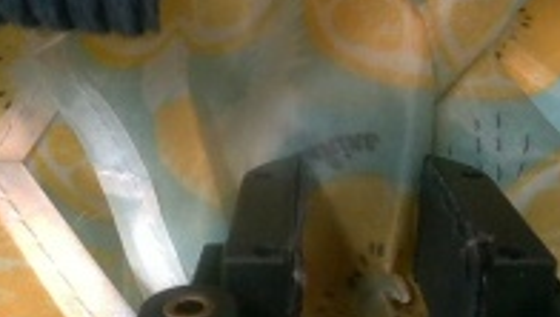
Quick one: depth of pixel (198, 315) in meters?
0.069 m
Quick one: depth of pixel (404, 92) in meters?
0.093 m
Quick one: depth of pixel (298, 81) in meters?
0.098 m
